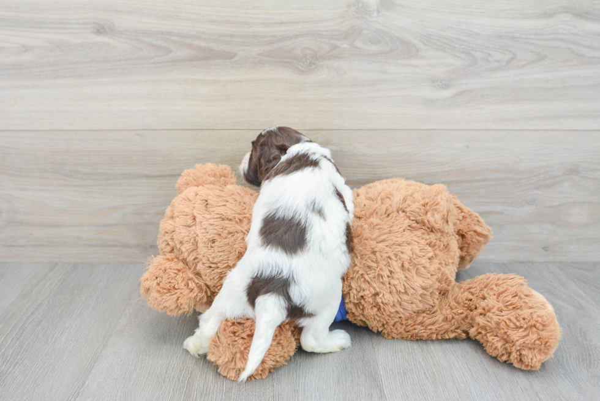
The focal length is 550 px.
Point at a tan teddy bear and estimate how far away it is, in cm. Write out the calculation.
Pixel: (373, 277)
Opposite edges: (159, 243), (545, 299)
Span in the image = √((545 - 159)² + (299 - 243)²) = 390 px
Physical span ≈ 47.9 cm
Depth = focal length · physical span / span in the image = 550 · 47.9 / 390 = 67.6 cm
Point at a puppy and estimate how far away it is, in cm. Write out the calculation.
Pixel: (288, 248)
Opposite edges: (244, 380), (308, 139)
Span in the image = √((308 - 244)² + (380 - 139)²) = 249 px
Physical span ≈ 27.9 cm
Depth = focal length · physical span / span in the image = 550 · 27.9 / 249 = 61.6 cm
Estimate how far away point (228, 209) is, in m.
0.692
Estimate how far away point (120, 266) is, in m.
0.885
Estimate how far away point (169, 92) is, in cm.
78.7
